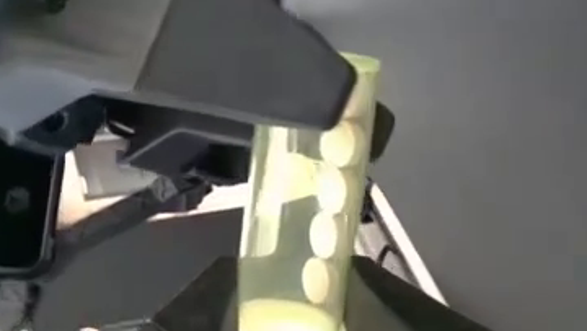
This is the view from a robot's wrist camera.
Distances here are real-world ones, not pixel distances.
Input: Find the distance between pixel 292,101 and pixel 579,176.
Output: Best guess: 238 millimeters.
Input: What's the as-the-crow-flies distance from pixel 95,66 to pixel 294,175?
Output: roughly 42 millimeters
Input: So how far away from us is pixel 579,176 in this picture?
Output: Pixel 579,176 sits about 282 millimeters away.
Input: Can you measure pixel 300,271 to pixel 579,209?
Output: Just about 235 millimeters.
